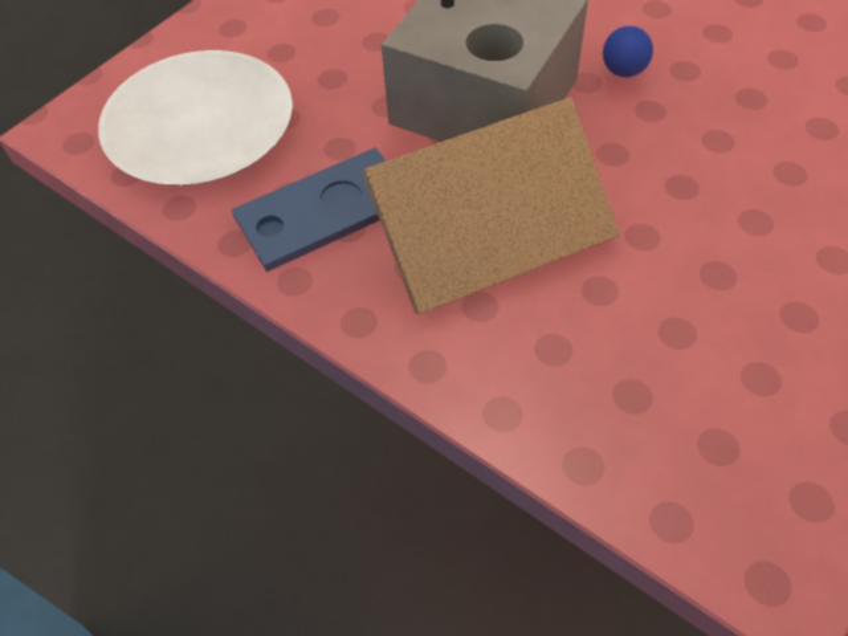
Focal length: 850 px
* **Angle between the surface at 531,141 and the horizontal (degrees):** 37
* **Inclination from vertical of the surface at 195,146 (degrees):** 90
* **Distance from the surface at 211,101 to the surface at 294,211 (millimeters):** 149
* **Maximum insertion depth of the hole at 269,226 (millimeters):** 7
